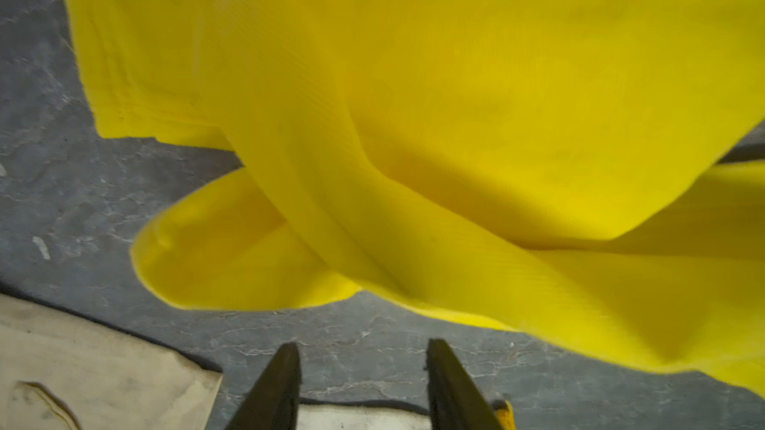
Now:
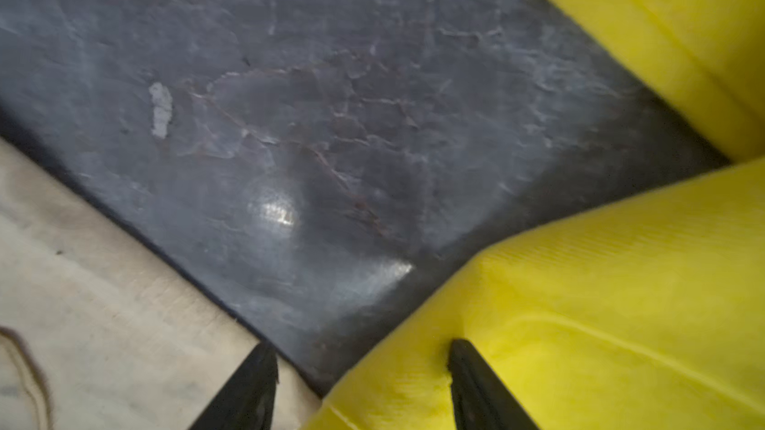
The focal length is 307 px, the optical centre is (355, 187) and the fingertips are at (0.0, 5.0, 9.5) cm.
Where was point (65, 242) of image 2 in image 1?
[29, 326]
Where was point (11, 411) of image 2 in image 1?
[55, 428]
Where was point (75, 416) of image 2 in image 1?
[90, 422]
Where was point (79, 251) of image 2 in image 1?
[37, 327]
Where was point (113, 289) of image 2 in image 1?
[63, 341]
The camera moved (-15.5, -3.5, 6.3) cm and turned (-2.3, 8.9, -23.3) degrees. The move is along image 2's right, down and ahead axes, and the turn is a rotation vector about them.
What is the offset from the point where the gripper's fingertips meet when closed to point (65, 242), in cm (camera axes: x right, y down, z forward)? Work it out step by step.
Same point in image 1: (29, 326)
Lens distortion: small
Corrected for the turn = (29, 326) rotated by (2.3, -8.9, 23.3) degrees = (-125, 161)
Shift in x = -125 − 65 = -190 px
Pixels from centre = -125 − 355 = -480 px
Depth = (focal length × move right − pixels from centre × move ahead) ÷ shift = (307 × (-15.5) − (-480) × 6.3) ÷ (-190) = (-4758.5 − (-3024)) ÷ (-190) = -1734.5 ÷ (-190) = 9.1 cm
Right of the camera = (x − centre x) × depth ÷ focal length = (65 − 355) × 9.1 ÷ 307 = -8.6 cm
Down from the camera = (y − centre y) × depth ÷ focal length = (242 − 187) × 9.1 ÷ 307 = 1.6 cm
From the fingertips = (right, down, depth) − fingertips = (-8.6, 1.6, 9.1) − (0.0, 5.0, 9.5) = (-8.6, -3.4, -0.4) cm
Between the fingers? no
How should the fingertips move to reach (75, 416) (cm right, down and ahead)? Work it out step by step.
Same point in image 1: (90, 422)
Lens distortion: small
Corrected for the turn = (90, 422) rotated by (2.3, -8.9, 23.3) degrees = (-85, 293)
Shift in x = -85 − 75 = -160 px
Pixels from centre = -85 − 355 = -440 px
Depth = (focal length × move right − pixels from centre × move ahead) ÷ shift = (307 × (-15.5) − (-440) × 6.3) ÷ (-160) = (-4758.5 − (-2772)) ÷ (-160) = -1986.5 ÷ (-160) = 12.4 cm
Right of the camera ≈ -11.4 cm
Down from the camera ≈ 8.7 cm
From the fingertips = (right, down, depth) − fingertips = (-11.4, 8.7, 12.4) − (0.0, 5.0, 9.5) = (-11.4, 3.7, 2.9) cm
Between the fingers? no
